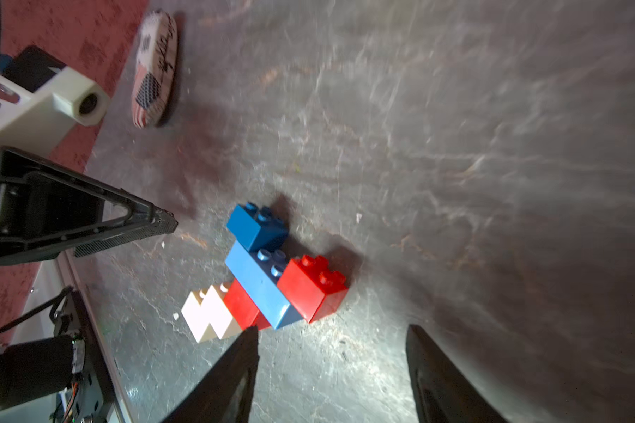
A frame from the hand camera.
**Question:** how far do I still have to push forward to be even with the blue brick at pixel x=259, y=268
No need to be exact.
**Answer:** 6 centimetres

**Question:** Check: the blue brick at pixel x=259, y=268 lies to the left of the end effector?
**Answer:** yep

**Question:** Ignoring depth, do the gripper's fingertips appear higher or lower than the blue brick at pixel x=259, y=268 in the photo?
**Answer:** lower

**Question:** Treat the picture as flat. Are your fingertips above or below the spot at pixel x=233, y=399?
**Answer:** above

